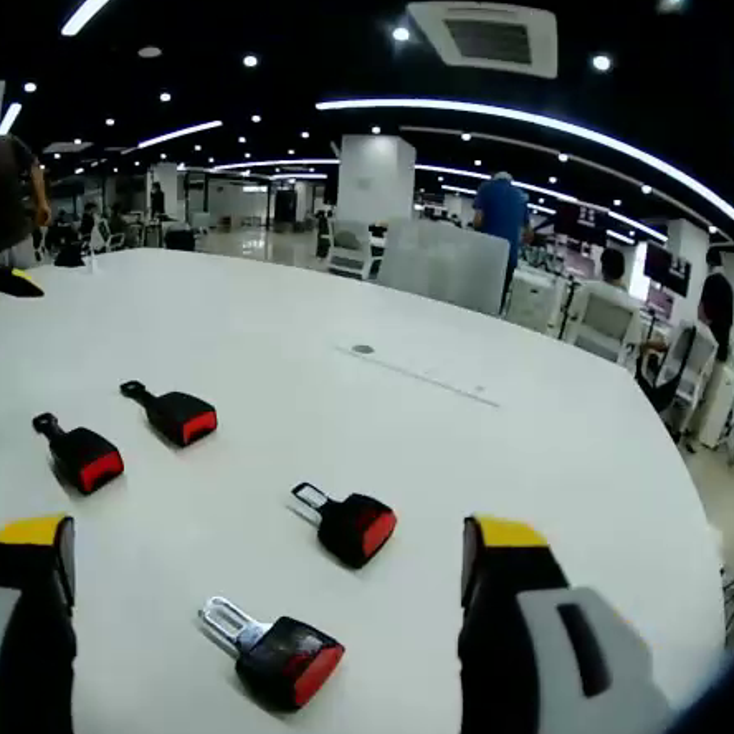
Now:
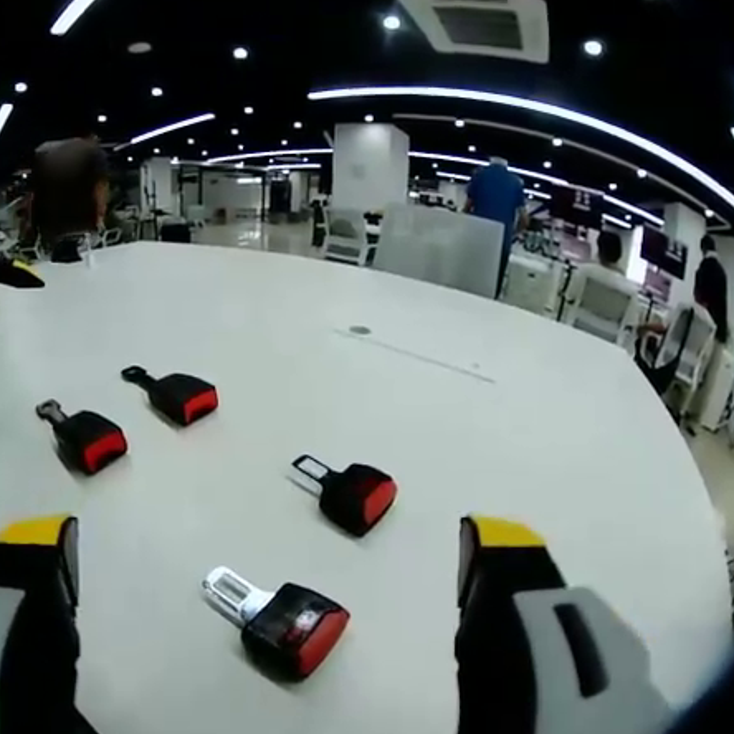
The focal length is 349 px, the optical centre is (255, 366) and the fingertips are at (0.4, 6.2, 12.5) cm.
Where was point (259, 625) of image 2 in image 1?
[254, 657]
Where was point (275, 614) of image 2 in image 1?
[270, 646]
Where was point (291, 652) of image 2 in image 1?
[287, 684]
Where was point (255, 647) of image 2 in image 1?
[250, 679]
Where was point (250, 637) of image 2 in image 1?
[245, 669]
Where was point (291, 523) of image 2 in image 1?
[289, 552]
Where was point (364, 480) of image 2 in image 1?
[364, 511]
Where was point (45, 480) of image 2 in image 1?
[40, 496]
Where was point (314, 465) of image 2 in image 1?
[314, 493]
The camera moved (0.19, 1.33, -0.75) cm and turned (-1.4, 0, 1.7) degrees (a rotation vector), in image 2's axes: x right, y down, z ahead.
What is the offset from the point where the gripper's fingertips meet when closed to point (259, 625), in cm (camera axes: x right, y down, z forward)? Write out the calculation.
Match in image 1: (254, 657)
Lens distortion: too large to triangulate
Depth by eye ~ 14.6 cm
Right of the camera ~ 0.2 cm
Down from the camera ~ 13.6 cm
Offset = (right, down, depth) - fingertips = (0.2, 13.6, 14.6) - (0.4, 6.2, 12.5) = (-0.2, 7.4, 2.1) cm
Would closing now pinch that exact spot? no
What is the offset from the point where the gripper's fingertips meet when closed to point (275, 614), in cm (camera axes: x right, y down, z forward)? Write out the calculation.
Match in image 1: (270, 646)
Lens distortion: too large to triangulate
Depth by eye ~ 15.1 cm
Right of the camera ~ 1.1 cm
Down from the camera ~ 13.2 cm
Offset = (right, down, depth) - fingertips = (1.1, 13.2, 15.1) - (0.4, 6.2, 12.5) = (0.7, 7.0, 2.6) cm
Would closing now pinch that exact spot? no
